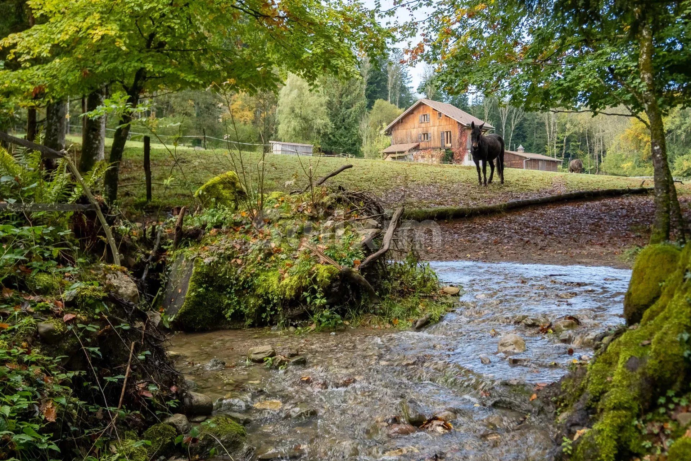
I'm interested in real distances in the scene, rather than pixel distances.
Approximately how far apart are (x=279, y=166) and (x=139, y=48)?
12.4 meters

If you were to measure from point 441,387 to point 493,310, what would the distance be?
2378 mm

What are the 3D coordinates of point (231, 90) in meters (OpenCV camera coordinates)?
(-3.26, -3.99, 12.31)

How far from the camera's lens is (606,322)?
4996mm

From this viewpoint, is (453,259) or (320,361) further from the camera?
(453,259)

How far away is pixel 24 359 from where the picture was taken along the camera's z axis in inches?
100

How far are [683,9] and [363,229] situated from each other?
7744 millimetres

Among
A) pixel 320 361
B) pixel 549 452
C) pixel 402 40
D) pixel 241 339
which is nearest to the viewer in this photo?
pixel 549 452

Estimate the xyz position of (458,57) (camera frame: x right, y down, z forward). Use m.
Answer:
(3.56, -5.47, 13.60)

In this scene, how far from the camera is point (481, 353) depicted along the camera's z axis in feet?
15.0

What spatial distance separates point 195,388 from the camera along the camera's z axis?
418 centimetres

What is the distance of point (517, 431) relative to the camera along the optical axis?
307 centimetres

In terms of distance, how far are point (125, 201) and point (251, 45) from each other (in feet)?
19.5

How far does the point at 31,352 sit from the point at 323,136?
47.2 metres

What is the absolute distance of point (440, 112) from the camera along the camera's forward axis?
155 feet

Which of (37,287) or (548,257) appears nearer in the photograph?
(37,287)

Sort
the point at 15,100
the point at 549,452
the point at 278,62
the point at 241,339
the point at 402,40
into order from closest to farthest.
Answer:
the point at 549,452 < the point at 241,339 < the point at 15,100 < the point at 278,62 < the point at 402,40

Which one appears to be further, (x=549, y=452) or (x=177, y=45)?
(x=177, y=45)

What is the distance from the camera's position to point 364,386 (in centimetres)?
407

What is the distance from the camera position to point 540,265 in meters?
9.36

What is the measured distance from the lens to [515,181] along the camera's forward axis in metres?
23.3

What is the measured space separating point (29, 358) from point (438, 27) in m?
15.8

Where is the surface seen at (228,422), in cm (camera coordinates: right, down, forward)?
(-89, 146, 327)
